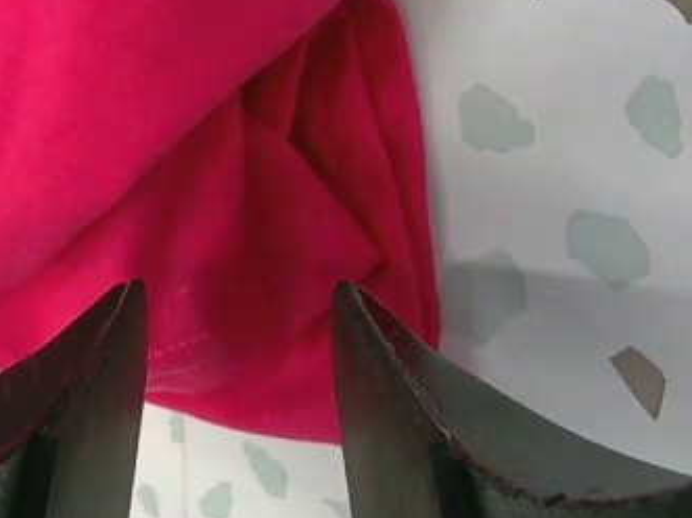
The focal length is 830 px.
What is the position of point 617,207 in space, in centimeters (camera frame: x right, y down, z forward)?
(4.7, -0.9, 15.1)

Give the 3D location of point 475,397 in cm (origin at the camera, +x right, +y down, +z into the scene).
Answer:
(1.5, 1.6, 9.8)

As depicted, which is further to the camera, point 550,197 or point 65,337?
point 550,197

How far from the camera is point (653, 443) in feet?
0.526

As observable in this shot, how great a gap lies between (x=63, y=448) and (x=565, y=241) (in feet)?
0.344

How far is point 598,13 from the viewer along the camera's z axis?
5.61 inches

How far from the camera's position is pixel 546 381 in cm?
16.6

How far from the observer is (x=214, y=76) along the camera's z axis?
130 mm

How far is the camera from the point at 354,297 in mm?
139

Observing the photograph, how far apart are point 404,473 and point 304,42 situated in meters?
0.087

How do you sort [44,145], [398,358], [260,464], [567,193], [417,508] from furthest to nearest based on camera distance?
[260,464] → [567,193] → [44,145] → [398,358] → [417,508]

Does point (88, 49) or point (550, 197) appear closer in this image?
point (88, 49)

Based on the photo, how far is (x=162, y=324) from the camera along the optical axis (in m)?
0.160

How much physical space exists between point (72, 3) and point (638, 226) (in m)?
0.103

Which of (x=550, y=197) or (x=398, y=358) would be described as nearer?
(x=398, y=358)

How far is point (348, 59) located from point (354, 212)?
0.097ft

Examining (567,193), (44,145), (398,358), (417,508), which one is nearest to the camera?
(417,508)

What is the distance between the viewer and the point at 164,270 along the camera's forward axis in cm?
15.6

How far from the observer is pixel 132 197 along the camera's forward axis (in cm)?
14.6

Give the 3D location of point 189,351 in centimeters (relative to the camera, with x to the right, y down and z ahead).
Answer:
(-3.1, 1.8, 16.3)

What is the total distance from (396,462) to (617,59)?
8.4 centimetres

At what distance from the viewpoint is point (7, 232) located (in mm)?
143
